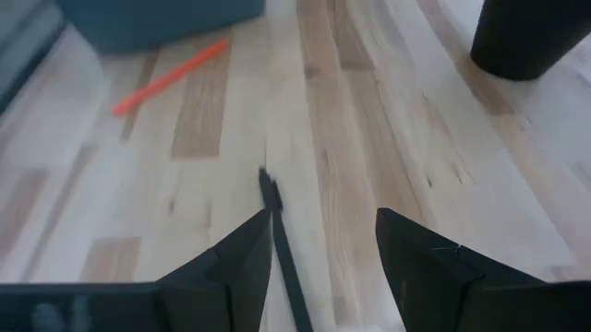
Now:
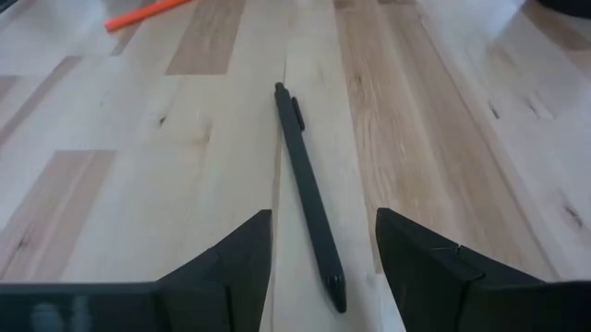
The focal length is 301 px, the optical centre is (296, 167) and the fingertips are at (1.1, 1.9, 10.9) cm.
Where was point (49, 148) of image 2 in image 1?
[87, 235]
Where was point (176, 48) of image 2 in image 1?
[174, 130]
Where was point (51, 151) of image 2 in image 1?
[89, 240]
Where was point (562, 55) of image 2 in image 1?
[487, 121]
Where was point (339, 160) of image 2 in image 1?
[309, 234]
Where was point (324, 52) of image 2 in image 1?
[297, 128]
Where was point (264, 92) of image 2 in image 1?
[250, 174]
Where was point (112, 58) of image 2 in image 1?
[121, 143]
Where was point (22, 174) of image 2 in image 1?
[71, 262]
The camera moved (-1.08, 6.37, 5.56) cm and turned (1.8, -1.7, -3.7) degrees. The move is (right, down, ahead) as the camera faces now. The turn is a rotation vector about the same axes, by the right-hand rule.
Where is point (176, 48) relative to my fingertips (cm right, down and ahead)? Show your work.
Match in image 1: (174, 130)
Lens distortion: small
Corrected for the turn = (174, 130) rotated by (-1.8, 1.7, 3.7) degrees = (187, 133)
Parallax in y = 133 - 48 = 85 px
Pixels from centre = 133 - 167 = -34 px
Depth = (focal length * move down - pixels from centre * move ahead) / parallax = (301 * 6.37 - (-34) * 5.56) / 85 = (1917.37 - (-189.04)) / 85 = 2106.41 / 85 = 24.8 cm
Right of the camera = (x - centre x) * depth / focal length = (176 - 296) * 24.8 / 301 = -9.9 cm
Down from the camera = (y - centre y) * depth / focal length = (48 - 167) * 24.8 / 301 = -9.8 cm
Offset = (right, down, depth) - fingertips = (-9.9, -9.8, 24.8) - (1.1, 1.9, 10.9) = (-11.0, -11.7, 13.9) cm
Is that point where the fingertips would close? no
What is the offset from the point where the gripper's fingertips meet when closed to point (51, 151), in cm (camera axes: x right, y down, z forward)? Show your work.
Match in image 1: (89, 240)
Lens distortion: small
Corrected for the turn = (89, 240) rotated by (-1.8, 1.7, 3.7) degrees = (96, 235)
Parallax in y = 235 - 151 = 84 px
Pixels from centre = 235 - 167 = 68 px
Depth = (focal length * move down - pixels from centre * move ahead) / parallax = (301 * 6.37 - 68 * 5.56) / 84 = (1917.37 - 378.08) / 84 = 1539.29 / 84 = 18.3 cm
Right of the camera ~ -15.1 cm
Down from the camera ~ -1.0 cm
Offset = (right, down, depth) - fingertips = (-15.1, -1.0, 18.3) - (1.1, 1.9, 10.9) = (-16.2, -2.9, 7.4) cm
Is that point where the fingertips would close? no
